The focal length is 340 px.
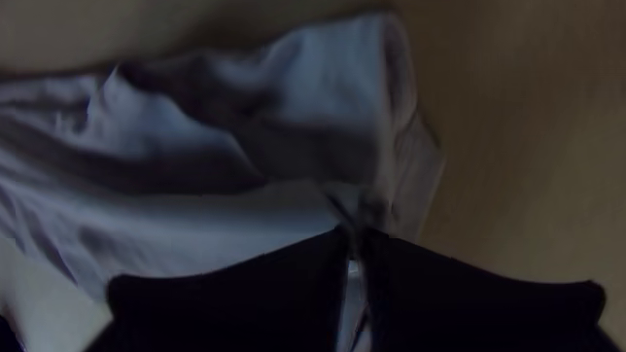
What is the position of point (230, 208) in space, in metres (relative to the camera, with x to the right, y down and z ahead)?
(-0.038, 0.015, 0.149)

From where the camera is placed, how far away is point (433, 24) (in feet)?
0.448

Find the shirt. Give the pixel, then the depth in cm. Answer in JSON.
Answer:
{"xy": [173, 223], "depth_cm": 15.8}

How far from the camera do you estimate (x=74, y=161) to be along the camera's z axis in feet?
0.550

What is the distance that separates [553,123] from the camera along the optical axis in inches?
5.44

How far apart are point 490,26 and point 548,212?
0.107 meters

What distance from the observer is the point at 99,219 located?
0.174 metres

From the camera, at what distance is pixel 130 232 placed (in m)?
0.171

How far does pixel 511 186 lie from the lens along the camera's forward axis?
152 mm

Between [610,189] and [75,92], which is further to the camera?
[75,92]

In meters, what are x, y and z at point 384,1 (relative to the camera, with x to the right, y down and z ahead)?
(0.032, -0.081, 0.138)

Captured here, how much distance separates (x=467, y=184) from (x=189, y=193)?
0.454 feet

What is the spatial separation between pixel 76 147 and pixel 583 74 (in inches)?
11.41

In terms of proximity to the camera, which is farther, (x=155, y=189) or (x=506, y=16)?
(x=155, y=189)

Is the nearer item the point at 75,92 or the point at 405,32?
the point at 405,32

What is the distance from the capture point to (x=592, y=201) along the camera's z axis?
145 mm

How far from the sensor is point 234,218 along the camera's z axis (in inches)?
5.86

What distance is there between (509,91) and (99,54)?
239mm
